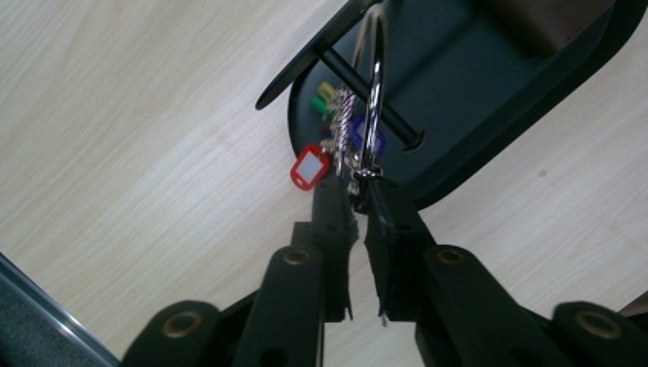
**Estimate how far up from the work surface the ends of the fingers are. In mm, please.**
The drop is 170 millimetres.

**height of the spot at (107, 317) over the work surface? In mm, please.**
Its height is 0 millimetres.

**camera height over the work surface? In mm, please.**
The camera is at 281 millimetres.

